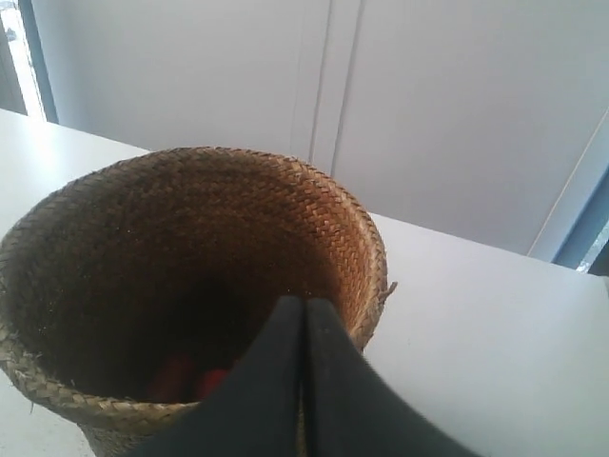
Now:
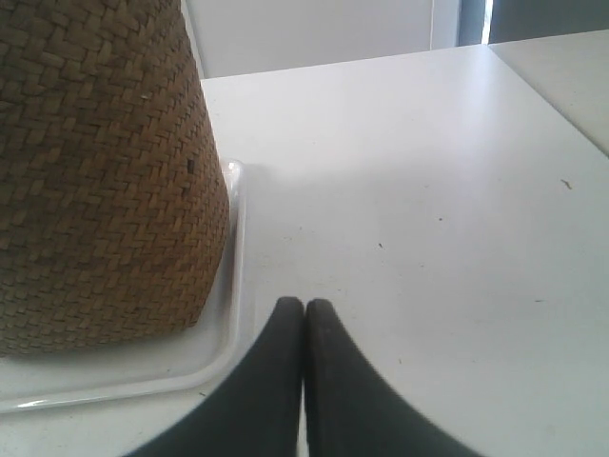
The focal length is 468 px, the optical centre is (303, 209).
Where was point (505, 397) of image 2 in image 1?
out of view
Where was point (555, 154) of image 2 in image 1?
out of view
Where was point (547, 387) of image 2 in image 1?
out of view
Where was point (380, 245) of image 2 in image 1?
out of view
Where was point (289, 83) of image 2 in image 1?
[411, 245]
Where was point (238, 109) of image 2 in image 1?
hidden
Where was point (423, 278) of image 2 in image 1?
out of view
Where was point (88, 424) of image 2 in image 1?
out of view
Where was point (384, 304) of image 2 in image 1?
out of view
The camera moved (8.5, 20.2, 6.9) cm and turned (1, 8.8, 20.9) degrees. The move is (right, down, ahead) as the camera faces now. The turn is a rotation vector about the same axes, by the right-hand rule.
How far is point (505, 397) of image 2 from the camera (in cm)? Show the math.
Same point in image 1: out of view, so can't triangulate
Depth by eye: about 25.5 cm
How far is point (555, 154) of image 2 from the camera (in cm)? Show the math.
Same point in image 1: out of view, so can't triangulate
Depth by eye: about 42.8 cm
